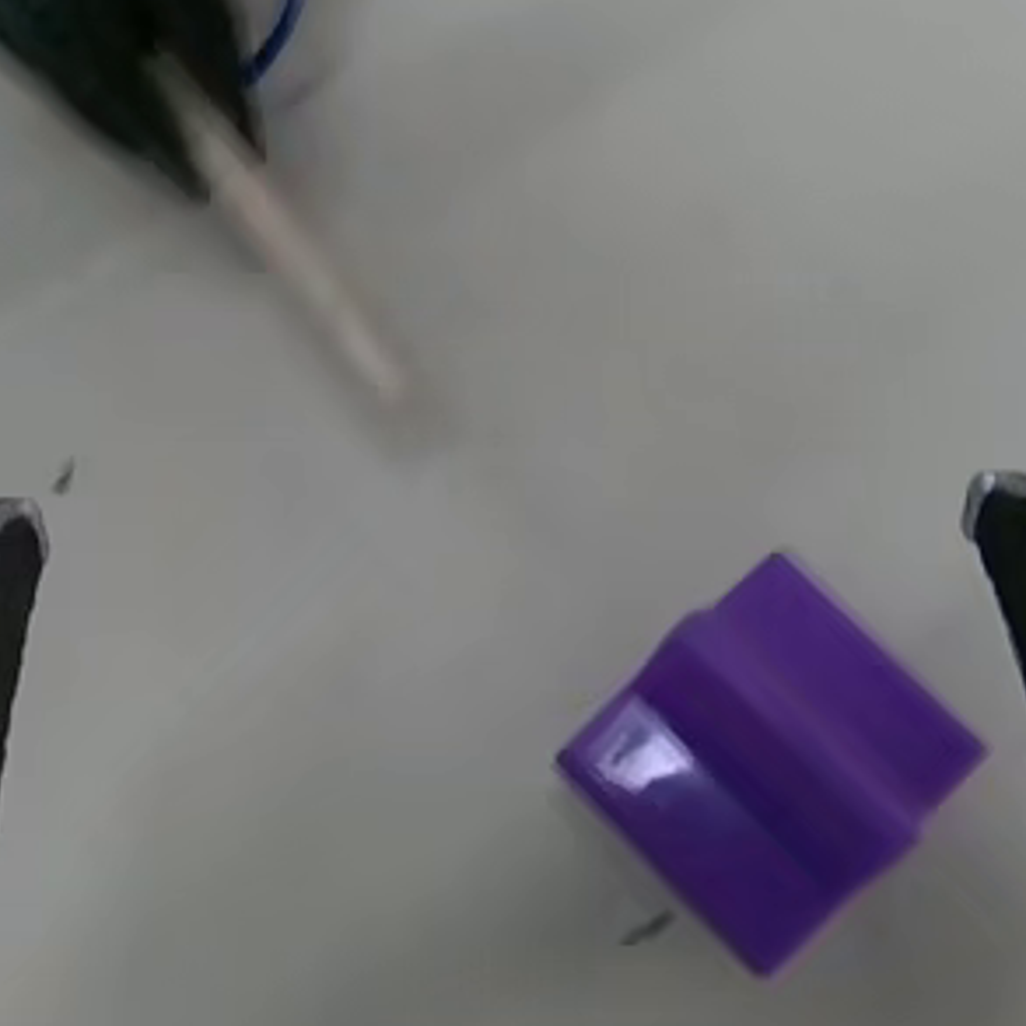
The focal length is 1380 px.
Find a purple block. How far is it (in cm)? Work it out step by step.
Pixel: (772, 758)
Opposite edges: (661, 870), (882, 649)
Apparent size = sqrt((882 - 661)^2 + (870 - 649)^2) = 313 px
Actual size: about 3.0 cm
Distance from the camera = focal length * actual size / apparent size = 1380 * 3.0 / 313 = 13.2 cm
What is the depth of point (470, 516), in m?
0.16
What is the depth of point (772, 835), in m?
0.12
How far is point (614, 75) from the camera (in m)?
0.19
